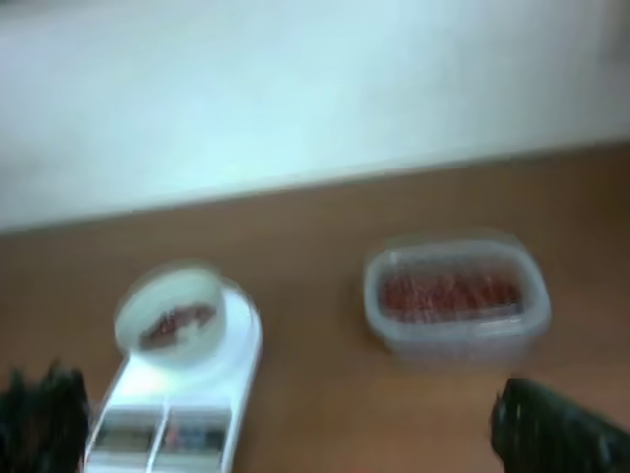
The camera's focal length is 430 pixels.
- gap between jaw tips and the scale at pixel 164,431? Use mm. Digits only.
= 371
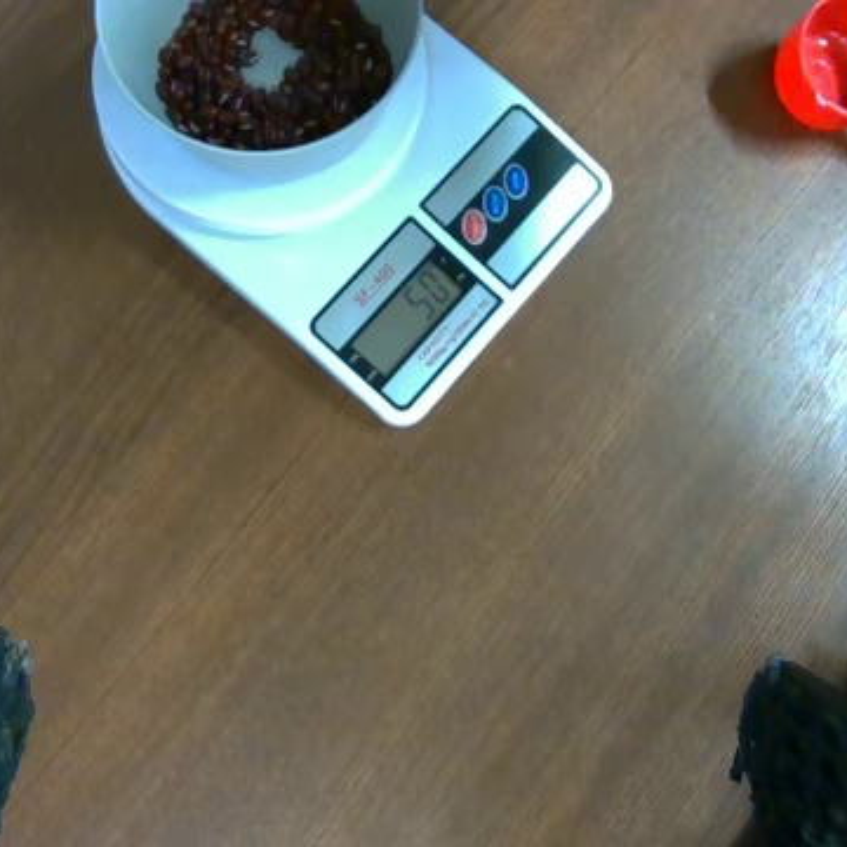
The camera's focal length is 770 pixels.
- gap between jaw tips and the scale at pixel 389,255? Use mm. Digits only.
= 260
